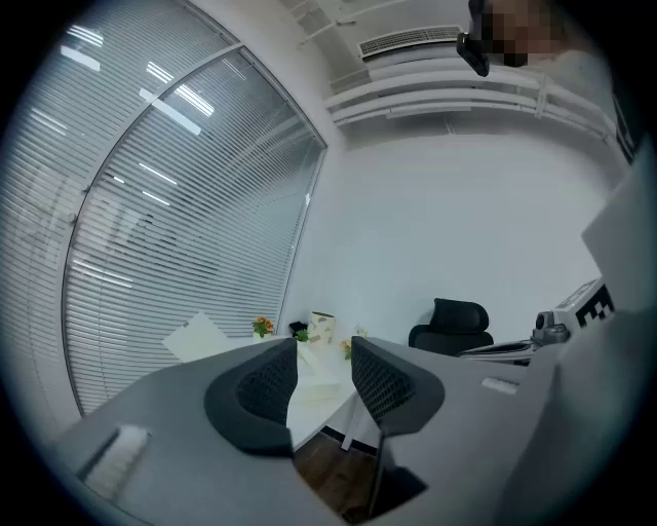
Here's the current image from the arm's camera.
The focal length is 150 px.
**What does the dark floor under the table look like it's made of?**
Wood or wood-look planks

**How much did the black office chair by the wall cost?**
Can't tell from the photo

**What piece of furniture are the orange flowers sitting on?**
A white table

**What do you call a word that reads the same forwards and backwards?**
It's called a palindrome, like "level".

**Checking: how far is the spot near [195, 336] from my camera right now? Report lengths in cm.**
36.5 cm

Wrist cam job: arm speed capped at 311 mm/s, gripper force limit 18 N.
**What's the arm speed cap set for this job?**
The arm speed is capped at 311 mm/s.

